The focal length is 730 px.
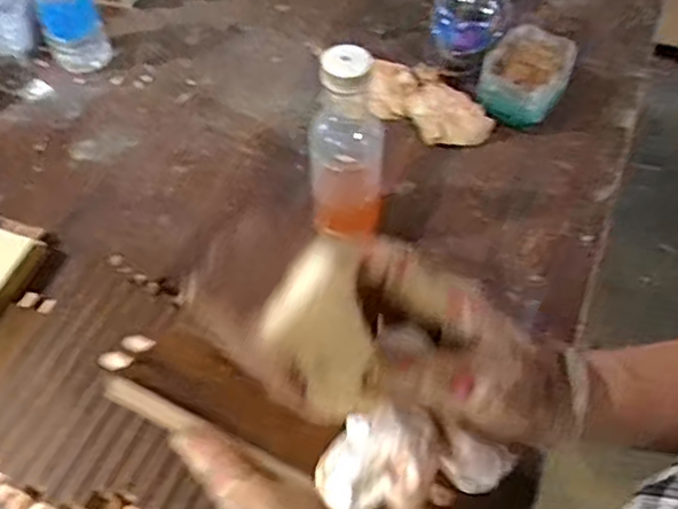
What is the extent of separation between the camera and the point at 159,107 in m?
0.816

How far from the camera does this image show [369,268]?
0.315 meters

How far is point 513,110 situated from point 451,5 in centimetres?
14.8

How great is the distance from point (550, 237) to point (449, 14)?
29.4cm

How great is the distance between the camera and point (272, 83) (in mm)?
829

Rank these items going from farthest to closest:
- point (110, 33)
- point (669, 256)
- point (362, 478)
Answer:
1. point (669, 256)
2. point (110, 33)
3. point (362, 478)

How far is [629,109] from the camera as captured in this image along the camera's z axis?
2.607 feet

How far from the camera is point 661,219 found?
1.588m

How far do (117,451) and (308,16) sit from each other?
576mm

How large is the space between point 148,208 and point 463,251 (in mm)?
319

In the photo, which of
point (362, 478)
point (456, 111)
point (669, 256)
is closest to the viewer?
point (362, 478)

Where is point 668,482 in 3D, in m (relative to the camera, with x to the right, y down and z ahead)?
(0.154, 0.106, 0.339)

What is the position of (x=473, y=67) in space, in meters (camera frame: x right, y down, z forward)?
(0.149, -0.208, 0.806)

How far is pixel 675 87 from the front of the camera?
169.0 cm

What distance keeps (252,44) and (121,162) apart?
0.225m

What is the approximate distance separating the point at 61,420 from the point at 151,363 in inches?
7.34

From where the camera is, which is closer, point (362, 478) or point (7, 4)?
point (362, 478)

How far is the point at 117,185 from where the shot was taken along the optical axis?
2.483 ft

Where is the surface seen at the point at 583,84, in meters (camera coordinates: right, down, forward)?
(0.262, -0.182, 0.778)

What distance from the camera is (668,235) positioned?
1.586m

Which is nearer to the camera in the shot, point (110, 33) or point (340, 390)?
point (340, 390)

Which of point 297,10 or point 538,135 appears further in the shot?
point 297,10

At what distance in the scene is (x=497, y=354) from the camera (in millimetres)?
320
